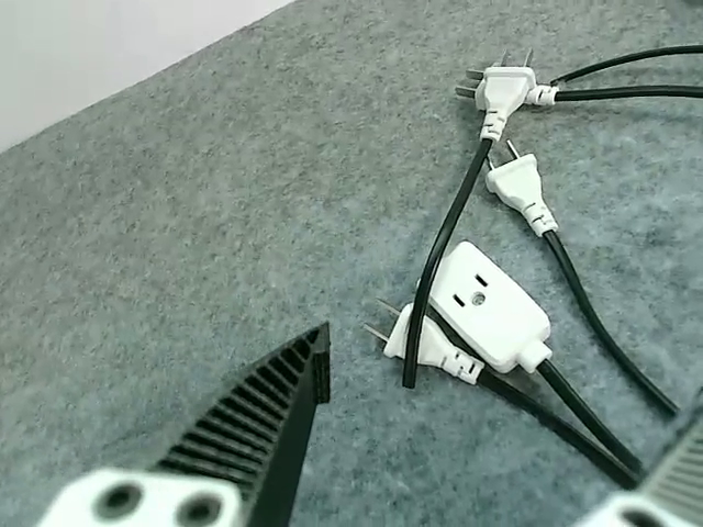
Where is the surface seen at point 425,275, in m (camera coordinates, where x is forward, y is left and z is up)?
(0.199, -0.030, -0.005)

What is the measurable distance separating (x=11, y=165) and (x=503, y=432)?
424 millimetres

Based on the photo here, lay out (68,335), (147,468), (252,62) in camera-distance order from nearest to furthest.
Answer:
(147,468) < (68,335) < (252,62)

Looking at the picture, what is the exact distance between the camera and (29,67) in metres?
0.373

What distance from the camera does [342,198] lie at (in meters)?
0.269

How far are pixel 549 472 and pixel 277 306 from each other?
139 millimetres

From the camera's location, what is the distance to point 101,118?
0.393 meters

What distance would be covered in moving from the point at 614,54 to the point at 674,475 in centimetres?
24.0

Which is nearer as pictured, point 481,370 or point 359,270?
point 481,370

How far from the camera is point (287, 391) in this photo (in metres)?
0.105

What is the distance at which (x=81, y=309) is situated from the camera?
296 millimetres

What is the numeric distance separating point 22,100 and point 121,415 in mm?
288

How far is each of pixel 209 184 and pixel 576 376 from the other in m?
0.232

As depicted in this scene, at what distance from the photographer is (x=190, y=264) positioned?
28.3 centimetres

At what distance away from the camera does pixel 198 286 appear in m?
0.273

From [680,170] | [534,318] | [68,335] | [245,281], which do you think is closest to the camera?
[534,318]

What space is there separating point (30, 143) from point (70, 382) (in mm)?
244

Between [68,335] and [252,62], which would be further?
[252,62]

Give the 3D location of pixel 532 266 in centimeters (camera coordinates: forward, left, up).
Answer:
(21.4, -7.8, -0.1)

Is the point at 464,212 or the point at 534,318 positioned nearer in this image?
the point at 534,318

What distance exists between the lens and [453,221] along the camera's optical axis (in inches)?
8.11

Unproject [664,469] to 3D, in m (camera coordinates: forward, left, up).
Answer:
(0.082, -0.052, -0.034)

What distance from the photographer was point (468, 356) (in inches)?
7.76
